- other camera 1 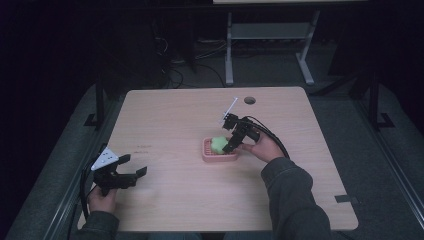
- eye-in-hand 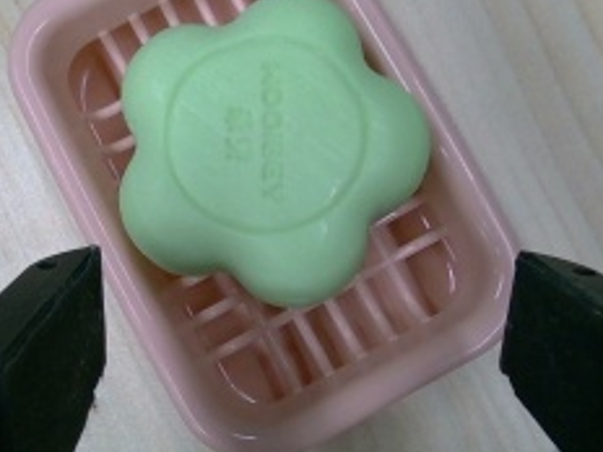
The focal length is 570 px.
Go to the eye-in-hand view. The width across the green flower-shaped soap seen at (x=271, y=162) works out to 6 cm.
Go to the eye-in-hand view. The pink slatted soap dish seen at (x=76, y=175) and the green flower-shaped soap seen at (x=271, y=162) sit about 5 cm from each other.
